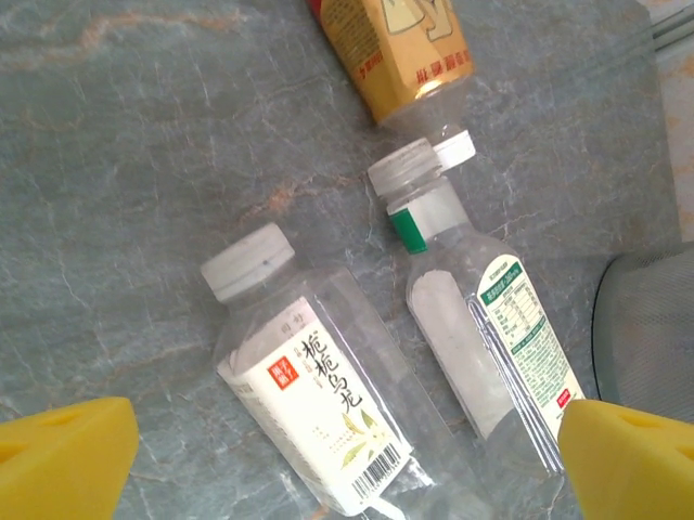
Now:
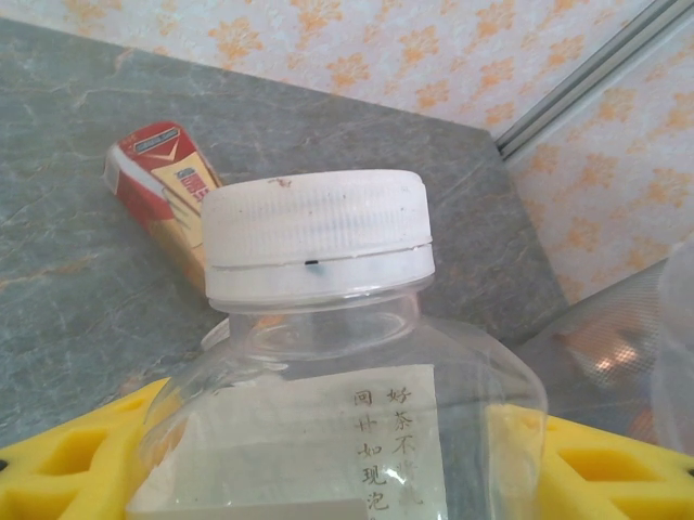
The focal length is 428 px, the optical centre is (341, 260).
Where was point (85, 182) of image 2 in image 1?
out of view
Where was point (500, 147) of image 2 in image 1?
[655, 35]
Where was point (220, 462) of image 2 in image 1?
on the gripper
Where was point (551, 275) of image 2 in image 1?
[673, 198]
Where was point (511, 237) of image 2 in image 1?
[648, 145]
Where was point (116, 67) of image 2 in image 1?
out of view
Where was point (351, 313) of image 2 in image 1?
moved
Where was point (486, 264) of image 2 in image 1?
[623, 168]
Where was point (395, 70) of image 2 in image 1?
out of view
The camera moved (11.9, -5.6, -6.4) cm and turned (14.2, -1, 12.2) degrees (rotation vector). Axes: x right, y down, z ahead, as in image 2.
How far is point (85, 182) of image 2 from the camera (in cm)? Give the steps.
In image 1: out of view, so can't triangulate
Depth by eye ~ 34.9 cm
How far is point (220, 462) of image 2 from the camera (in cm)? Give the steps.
In image 1: it moves with the camera, so can't triangulate
Depth by eye ~ 6.0 cm
